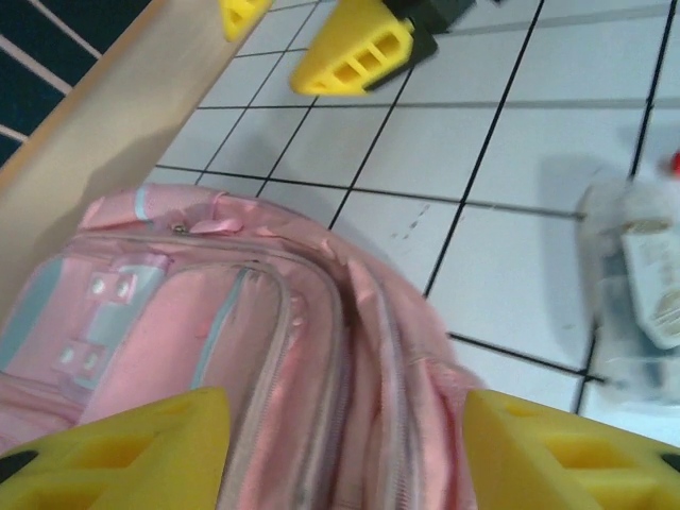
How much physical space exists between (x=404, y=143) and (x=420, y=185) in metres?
0.053

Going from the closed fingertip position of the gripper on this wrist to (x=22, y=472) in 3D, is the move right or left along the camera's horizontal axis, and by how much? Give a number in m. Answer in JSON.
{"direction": "left", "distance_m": 0.047}

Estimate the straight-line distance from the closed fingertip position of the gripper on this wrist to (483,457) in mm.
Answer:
30

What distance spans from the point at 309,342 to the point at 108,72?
17.65 inches

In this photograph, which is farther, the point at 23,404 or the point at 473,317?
the point at 23,404

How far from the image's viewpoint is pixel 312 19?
555 millimetres

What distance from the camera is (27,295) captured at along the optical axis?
0.385 metres

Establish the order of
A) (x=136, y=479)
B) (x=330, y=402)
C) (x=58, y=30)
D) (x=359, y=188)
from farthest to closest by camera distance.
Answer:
(x=58, y=30) → (x=359, y=188) → (x=330, y=402) → (x=136, y=479)

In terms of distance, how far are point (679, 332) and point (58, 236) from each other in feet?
1.856

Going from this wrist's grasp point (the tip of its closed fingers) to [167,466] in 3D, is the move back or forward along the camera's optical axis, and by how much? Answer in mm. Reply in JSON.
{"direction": "back", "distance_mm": 31}

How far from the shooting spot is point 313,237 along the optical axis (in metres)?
0.279

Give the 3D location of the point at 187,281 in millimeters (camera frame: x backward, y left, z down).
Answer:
(-294, 105, 17)

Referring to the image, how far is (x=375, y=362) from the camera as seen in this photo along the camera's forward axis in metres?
0.207

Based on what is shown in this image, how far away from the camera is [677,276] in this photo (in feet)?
0.698

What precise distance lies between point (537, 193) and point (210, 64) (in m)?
0.492

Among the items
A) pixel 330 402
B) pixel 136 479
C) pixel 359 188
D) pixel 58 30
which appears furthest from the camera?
pixel 58 30

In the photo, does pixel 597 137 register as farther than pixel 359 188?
No

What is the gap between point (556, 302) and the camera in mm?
247

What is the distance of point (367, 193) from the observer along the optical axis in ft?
1.164

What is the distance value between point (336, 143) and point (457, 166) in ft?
0.415

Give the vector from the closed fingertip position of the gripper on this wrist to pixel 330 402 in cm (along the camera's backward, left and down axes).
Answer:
(-11.1, 0.5, 3.6)

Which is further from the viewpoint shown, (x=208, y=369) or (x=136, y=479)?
(x=208, y=369)

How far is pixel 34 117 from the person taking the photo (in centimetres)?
44.3

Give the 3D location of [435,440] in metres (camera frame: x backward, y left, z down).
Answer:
(-0.182, -0.042, 0.080)

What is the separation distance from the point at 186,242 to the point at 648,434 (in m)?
0.310

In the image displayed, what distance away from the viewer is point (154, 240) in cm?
34.7

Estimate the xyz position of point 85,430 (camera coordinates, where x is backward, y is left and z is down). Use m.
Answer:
(-0.071, 0.043, 0.029)
